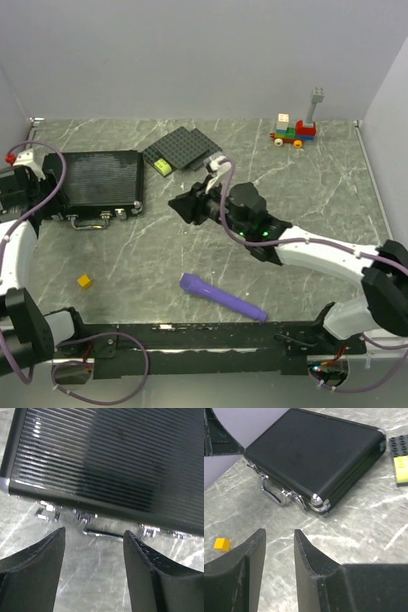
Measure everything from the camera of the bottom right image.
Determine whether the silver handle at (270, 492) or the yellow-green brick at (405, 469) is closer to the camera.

The yellow-green brick.

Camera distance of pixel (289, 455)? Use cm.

43.0 centimeters.

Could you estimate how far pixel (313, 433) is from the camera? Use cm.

44.3 centimeters.

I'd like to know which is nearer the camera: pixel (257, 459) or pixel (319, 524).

Pixel (319, 524).

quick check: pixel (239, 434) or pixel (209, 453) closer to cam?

Pixel (209, 453).

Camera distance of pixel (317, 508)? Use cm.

36.6 centimeters.

